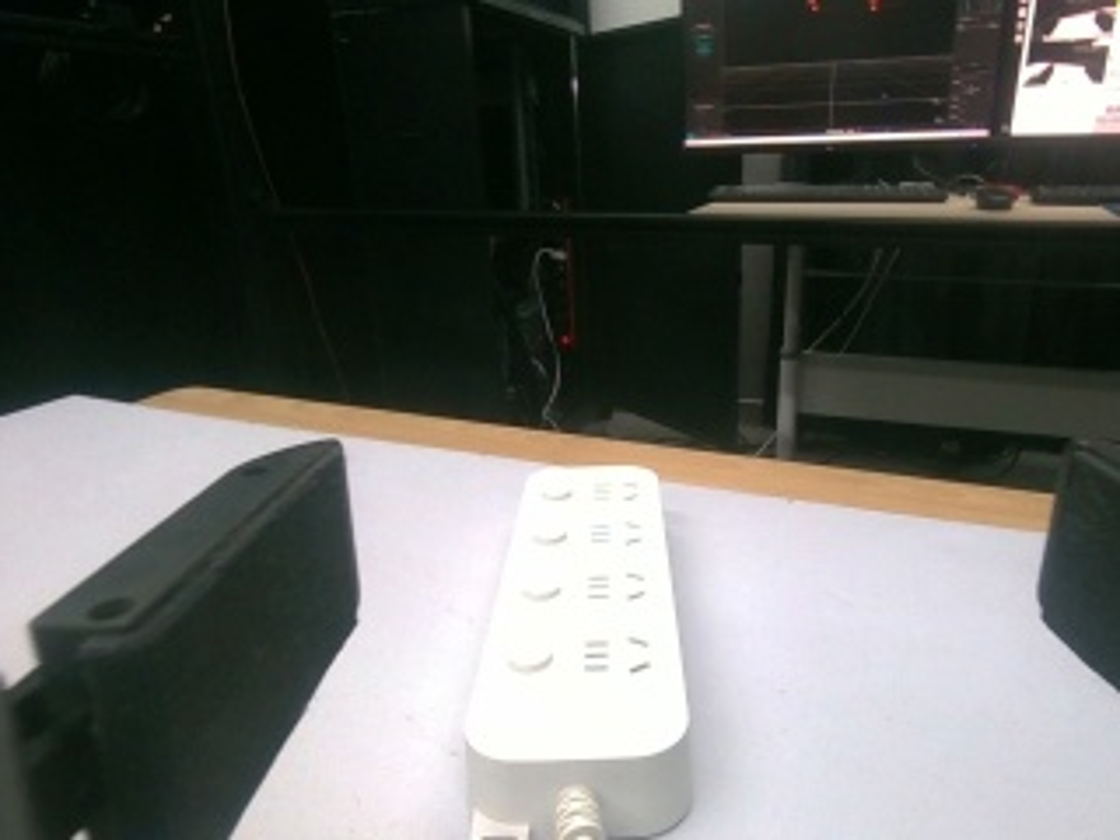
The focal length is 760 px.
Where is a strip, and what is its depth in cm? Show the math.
Pixel: (586, 638)
Edge pixels: (481, 652), (680, 652)
Size in the image = 680 - 481 = 199 px
Actual size: about 6.8 cm
Distance from the camera = focal length * actual size / size in the image = 760 * 6.8 / 199 = 26.0 cm
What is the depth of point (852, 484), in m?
0.49
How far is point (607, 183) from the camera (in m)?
2.26
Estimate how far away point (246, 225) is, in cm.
153.1
